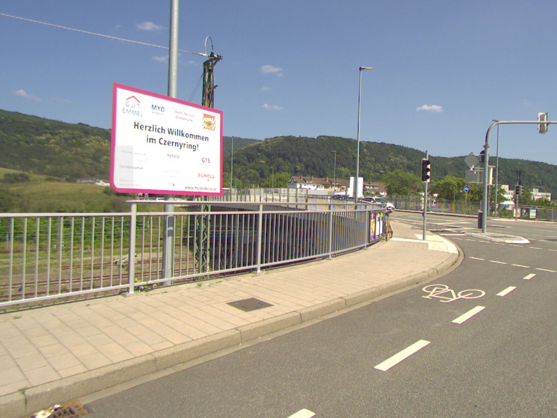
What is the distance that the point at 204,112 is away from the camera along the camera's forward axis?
6758mm

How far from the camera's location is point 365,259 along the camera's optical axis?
890 cm

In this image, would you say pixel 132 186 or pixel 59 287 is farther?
pixel 59 287

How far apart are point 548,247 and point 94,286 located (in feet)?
121

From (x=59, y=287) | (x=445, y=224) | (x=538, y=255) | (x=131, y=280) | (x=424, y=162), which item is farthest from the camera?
(x=131, y=280)

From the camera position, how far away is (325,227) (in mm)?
9052

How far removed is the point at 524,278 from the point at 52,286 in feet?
132

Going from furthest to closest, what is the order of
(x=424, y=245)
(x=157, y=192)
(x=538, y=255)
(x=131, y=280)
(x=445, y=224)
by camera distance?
(x=131, y=280)
(x=445, y=224)
(x=424, y=245)
(x=538, y=255)
(x=157, y=192)

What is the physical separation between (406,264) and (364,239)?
267 cm

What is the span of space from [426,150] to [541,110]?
941cm

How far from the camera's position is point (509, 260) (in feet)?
32.7

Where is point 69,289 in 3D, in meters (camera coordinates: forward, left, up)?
(35.59, 18.61, -6.96)

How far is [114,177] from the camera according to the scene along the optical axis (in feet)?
18.6

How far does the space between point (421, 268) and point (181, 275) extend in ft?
125

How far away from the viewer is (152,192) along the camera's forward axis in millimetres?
6086

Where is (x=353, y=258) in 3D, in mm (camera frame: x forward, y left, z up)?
(9240, -1820, -1144)

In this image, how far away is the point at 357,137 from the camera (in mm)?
23352

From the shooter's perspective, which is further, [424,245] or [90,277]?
[90,277]

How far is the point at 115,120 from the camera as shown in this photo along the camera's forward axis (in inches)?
221

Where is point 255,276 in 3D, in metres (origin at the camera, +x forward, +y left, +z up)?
(44.01, 2.59, -7.38)

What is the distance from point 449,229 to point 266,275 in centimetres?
2791

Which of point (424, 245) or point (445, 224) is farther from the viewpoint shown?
point (445, 224)

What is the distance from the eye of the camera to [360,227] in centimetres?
1070
